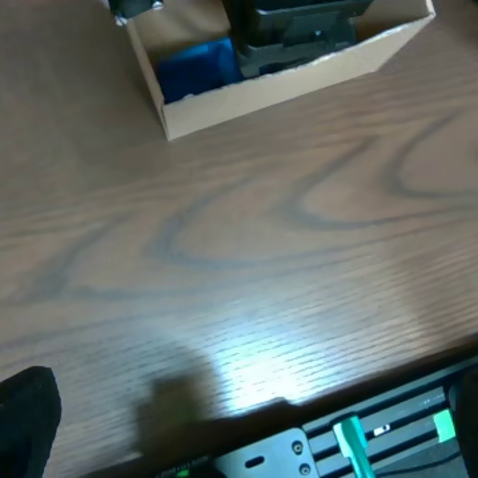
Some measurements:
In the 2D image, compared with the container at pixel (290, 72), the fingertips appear lower.
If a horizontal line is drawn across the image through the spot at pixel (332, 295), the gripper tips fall below it.
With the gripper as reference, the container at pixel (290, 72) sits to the right.
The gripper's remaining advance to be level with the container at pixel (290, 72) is 0.233 metres.
